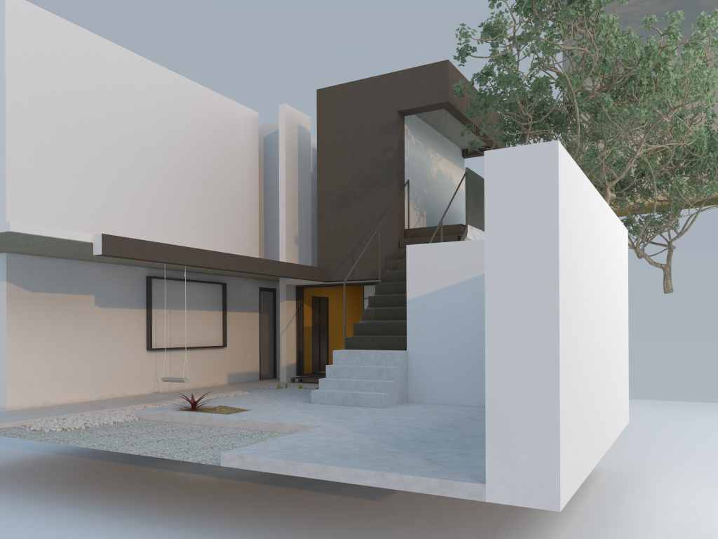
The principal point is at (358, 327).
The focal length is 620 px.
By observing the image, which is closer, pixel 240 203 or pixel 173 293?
pixel 173 293

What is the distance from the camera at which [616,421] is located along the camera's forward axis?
652 cm

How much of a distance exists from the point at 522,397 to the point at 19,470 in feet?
22.5

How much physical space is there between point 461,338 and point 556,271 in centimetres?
456

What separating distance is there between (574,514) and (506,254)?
317 centimetres

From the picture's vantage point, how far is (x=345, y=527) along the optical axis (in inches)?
222

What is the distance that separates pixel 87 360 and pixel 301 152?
6.44m

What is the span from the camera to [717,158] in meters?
14.5

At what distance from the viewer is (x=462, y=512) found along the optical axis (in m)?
6.07

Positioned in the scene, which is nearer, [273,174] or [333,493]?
[333,493]

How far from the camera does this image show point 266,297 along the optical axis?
1374 centimetres

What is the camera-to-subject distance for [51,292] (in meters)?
9.13

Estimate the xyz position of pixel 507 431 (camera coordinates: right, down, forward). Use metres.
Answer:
(0.98, 0.68, 4.10)

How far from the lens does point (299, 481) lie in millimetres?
7366

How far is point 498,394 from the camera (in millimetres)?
4123

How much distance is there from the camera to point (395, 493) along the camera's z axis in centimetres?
678

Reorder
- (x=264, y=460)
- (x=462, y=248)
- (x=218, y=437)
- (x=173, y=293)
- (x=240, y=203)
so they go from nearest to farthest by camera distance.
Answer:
(x=264, y=460)
(x=218, y=437)
(x=462, y=248)
(x=173, y=293)
(x=240, y=203)

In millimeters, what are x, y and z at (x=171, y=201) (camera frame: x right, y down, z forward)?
(-3397, -2298, 11211)

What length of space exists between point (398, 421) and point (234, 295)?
6.66 meters

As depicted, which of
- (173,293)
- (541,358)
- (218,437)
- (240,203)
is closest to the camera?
(541,358)

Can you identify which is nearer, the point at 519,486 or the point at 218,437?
the point at 519,486

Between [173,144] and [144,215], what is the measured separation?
1.56m

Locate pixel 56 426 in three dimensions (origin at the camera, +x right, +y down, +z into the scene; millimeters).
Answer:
(-3549, 1152, 7261)
